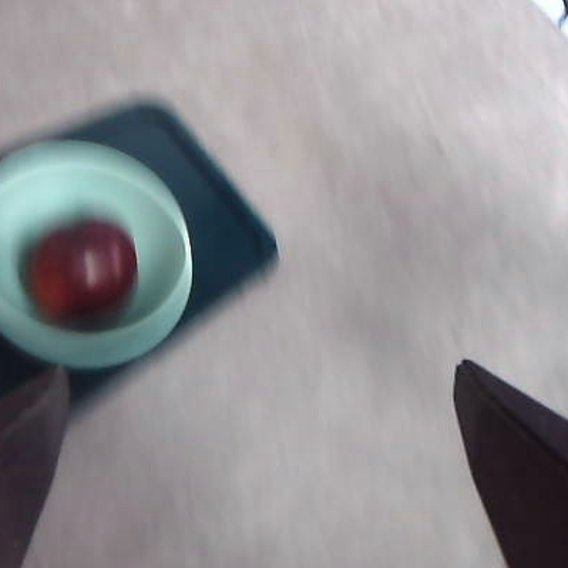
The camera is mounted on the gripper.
| the red apple grip opening | 0.06 meters |
